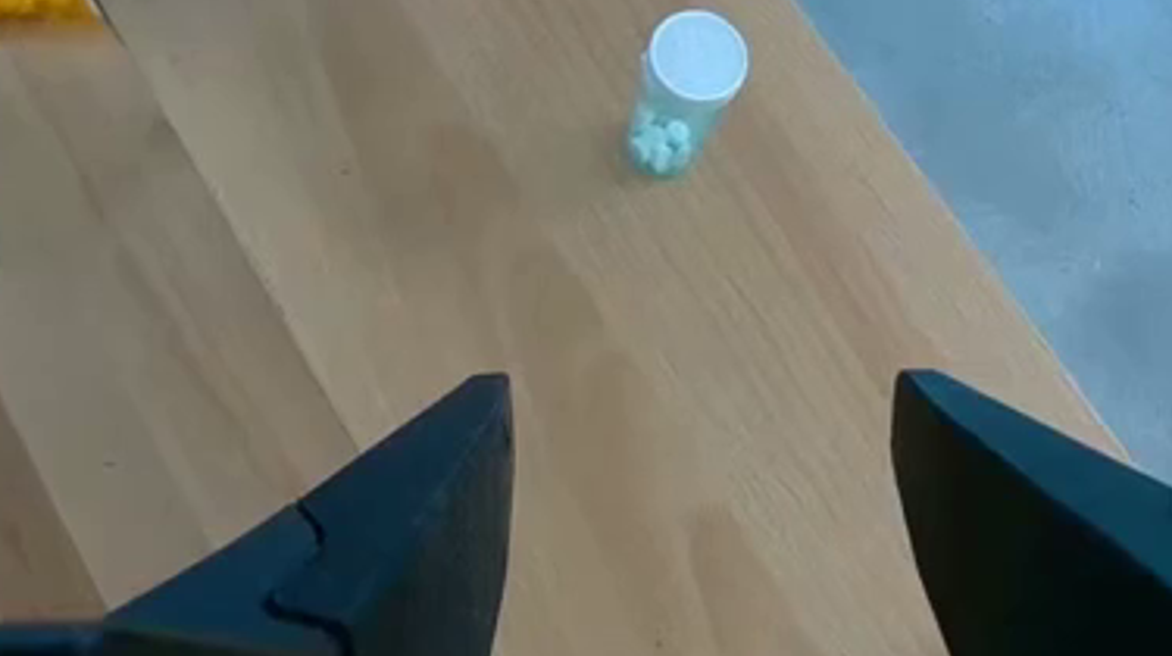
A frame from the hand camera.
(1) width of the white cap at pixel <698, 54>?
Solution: 1.0in
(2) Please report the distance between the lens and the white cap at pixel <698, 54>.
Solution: 10.5in
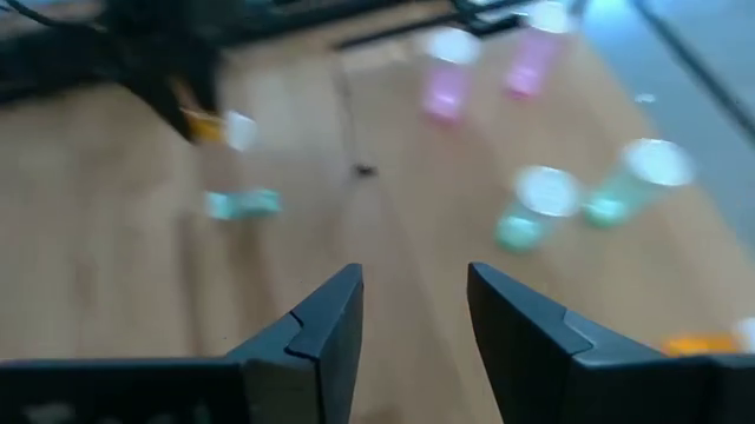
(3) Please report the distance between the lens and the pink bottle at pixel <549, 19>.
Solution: 9.0in
